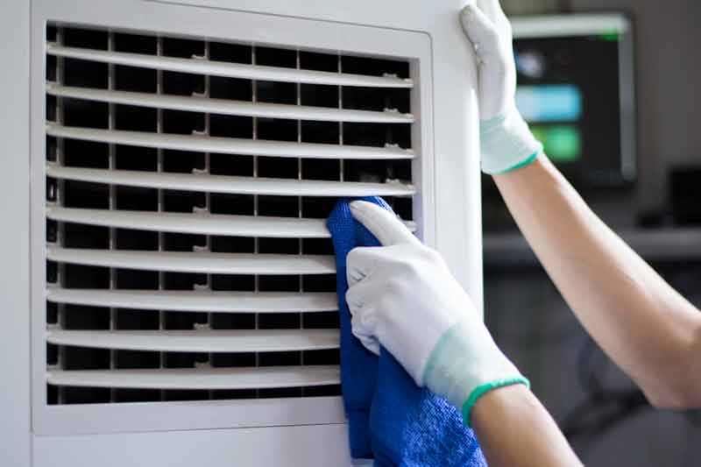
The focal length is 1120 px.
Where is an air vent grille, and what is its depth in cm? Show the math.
Location: (206, 211)
Endpoints: (101, 400), (295, 51)
Size in the image = sqrt((295 - 101)**2 + (400 - 51)**2) = 399 px
Actual size ~ 33.8 cm
Distance from the camera = focal length * actual size / size in the image = 1120 * 33.8 / 399 = 94.9 cm
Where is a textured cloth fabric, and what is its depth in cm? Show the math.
Location: (390, 389)
Endpoints: (327, 221), (424, 465)
Size in the image = sqrt((424 - 327)**2 + (465 - 221)**2) = 263 px
Actual size ~ 22.5 cm
Distance from the camera = focal length * actual size / size in the image = 1120 * 22.5 / 263 = 95.8 cm
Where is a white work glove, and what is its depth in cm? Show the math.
Location: (421, 314)
Endpoints: (351, 202), (483, 393)
Size in the image = sqrt((483 - 351)**2 + (393 - 202)**2) = 232 px
Actual size ~ 20.1 cm
Distance from the camera = focal length * actual size / size in the image = 1120 * 20.1 / 232 = 97.0 cm
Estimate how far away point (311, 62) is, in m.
0.976
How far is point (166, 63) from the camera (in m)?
0.920
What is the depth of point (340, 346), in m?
0.970
